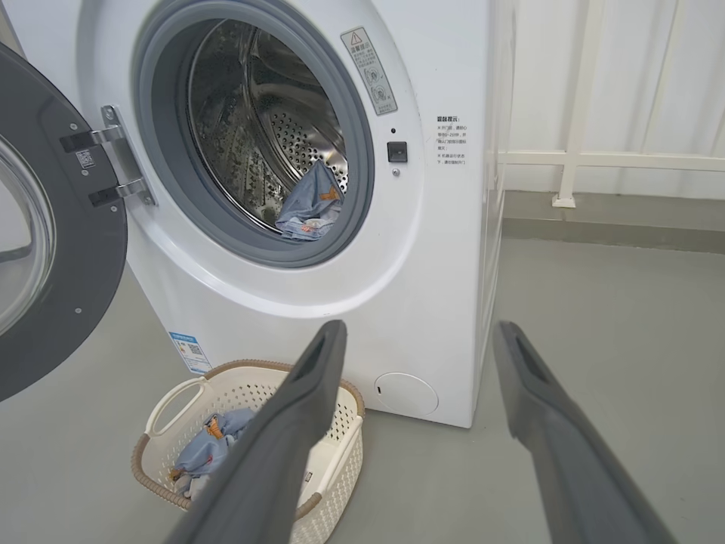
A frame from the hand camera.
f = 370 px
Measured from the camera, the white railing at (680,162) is 35in away.
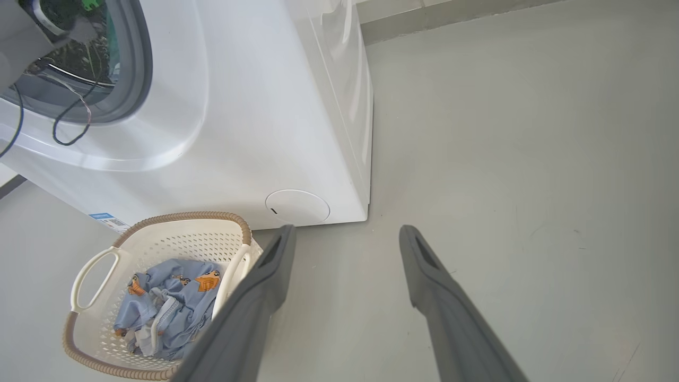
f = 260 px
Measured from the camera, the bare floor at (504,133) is 19in away.
